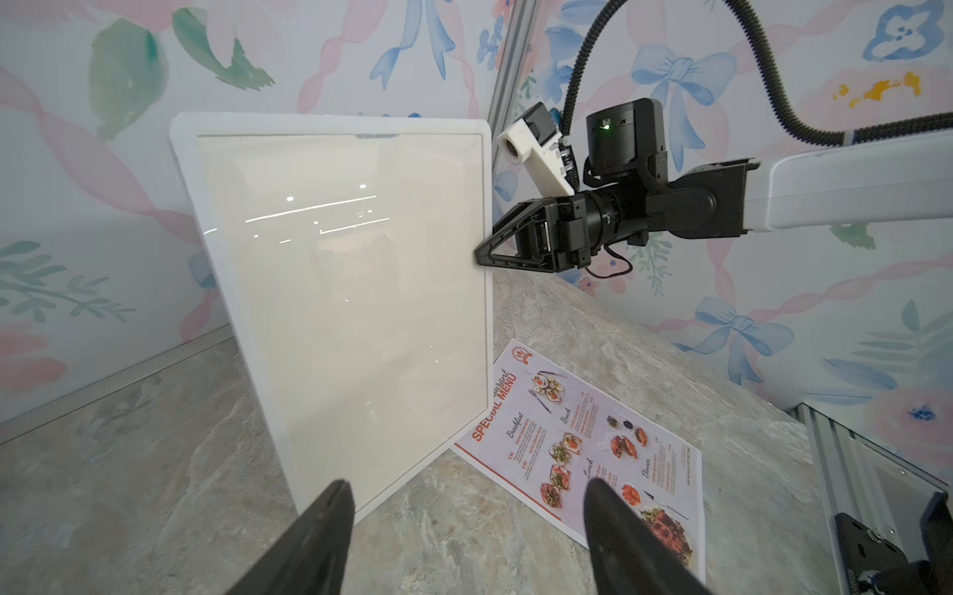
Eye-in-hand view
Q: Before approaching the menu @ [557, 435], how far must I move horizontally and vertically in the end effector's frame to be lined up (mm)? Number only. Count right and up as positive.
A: +113, -246
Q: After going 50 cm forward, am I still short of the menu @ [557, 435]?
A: No.
